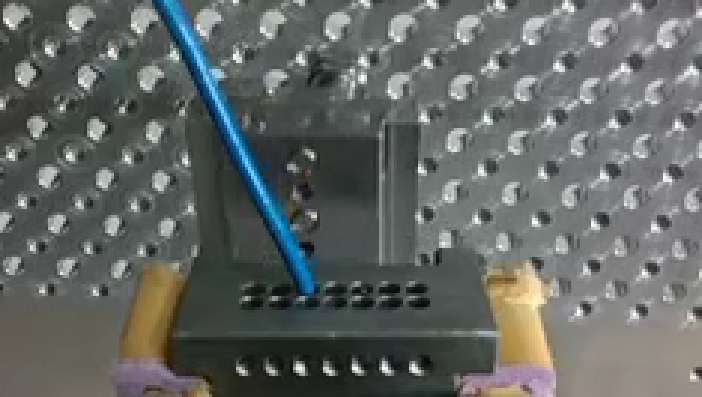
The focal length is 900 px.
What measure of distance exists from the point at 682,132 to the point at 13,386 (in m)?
0.274

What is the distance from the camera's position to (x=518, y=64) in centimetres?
27.9

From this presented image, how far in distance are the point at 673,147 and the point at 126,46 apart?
0.585 ft

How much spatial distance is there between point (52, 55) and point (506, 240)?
0.166 m

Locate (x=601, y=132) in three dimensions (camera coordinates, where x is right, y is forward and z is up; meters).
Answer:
(0.081, 0.292, 0.021)

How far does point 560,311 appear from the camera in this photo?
0.335 m

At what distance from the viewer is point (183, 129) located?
0.972ft

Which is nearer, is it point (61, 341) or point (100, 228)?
point (100, 228)

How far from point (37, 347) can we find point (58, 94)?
11.7 centimetres

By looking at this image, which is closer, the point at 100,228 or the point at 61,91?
the point at 61,91

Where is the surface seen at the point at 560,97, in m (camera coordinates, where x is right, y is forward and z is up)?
(0.066, 0.285, 0.032)

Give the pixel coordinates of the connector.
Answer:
(324, 362)

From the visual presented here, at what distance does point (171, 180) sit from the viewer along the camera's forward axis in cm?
30.9

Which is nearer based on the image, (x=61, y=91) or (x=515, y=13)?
(x=515, y=13)

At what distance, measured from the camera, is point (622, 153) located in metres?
0.296

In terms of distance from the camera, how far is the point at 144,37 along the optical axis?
279 millimetres

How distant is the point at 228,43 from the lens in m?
0.279

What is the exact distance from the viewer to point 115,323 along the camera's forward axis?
34.7 centimetres
